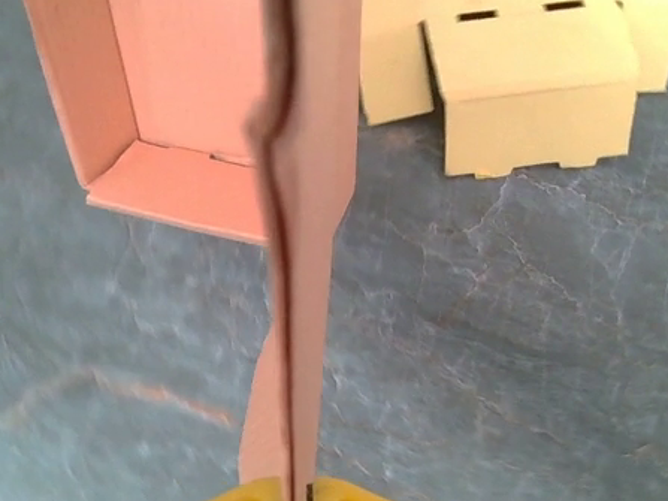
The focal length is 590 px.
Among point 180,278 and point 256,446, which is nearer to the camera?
point 256,446

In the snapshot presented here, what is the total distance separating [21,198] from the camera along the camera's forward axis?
29.3 cm

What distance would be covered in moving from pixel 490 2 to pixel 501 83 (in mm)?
48

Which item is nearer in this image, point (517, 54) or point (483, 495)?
point (483, 495)

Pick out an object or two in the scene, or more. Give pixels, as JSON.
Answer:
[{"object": "box", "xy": [304, 307]}]

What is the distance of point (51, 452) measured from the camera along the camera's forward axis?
25.6 centimetres

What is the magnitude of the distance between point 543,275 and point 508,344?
0.040m

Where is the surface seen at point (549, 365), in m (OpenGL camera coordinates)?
(0.104, -0.056, -0.283)

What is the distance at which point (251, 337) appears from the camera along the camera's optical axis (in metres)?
0.278

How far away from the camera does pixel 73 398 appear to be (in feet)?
0.866

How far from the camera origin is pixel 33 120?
0.307 metres

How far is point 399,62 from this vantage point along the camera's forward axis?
0.310 m

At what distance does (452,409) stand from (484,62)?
17.0 centimetres

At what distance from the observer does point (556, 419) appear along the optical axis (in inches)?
10.85

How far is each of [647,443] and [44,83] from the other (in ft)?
1.171

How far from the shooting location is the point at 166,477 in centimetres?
25.6

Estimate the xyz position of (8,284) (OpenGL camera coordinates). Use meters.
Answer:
(-0.161, -0.017, -0.278)

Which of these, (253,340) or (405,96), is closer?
(253,340)
